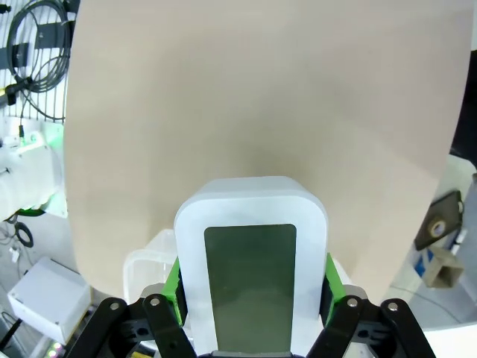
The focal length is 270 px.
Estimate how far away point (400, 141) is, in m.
0.330
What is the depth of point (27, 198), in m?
0.444
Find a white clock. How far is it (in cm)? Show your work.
Location: (250, 246)
Endpoints: (180, 265), (324, 266)
Size in the image = √((324 − 180)² + (266 − 265)²) = 144 px
Actual size ≈ 6.1 cm
Depth = focal length × actual size / size in the image = 270 × 6.1 / 144 = 11.4 cm
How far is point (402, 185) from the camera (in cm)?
35.3
